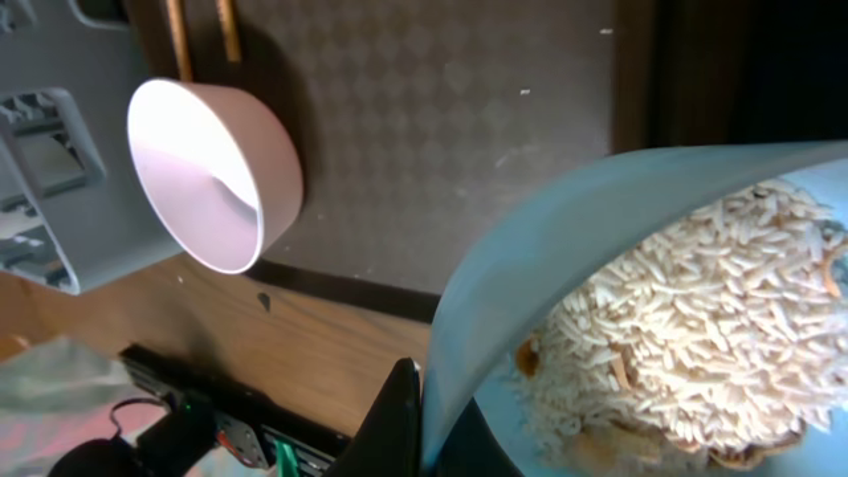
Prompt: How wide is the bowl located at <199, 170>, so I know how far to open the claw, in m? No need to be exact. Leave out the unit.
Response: 0.11

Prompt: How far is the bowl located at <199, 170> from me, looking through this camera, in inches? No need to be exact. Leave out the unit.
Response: 12

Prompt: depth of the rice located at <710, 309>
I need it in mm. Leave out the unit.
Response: 106

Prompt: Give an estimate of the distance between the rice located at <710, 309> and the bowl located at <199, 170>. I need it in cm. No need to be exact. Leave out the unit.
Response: 30

